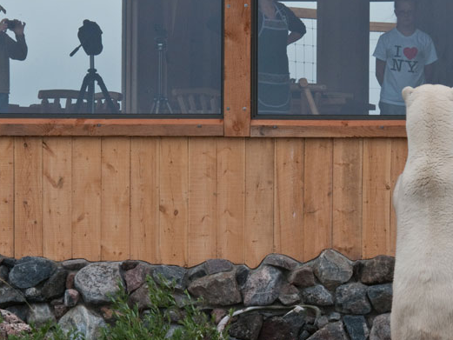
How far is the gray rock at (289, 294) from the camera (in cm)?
1438.3
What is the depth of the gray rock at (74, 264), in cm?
1452.3
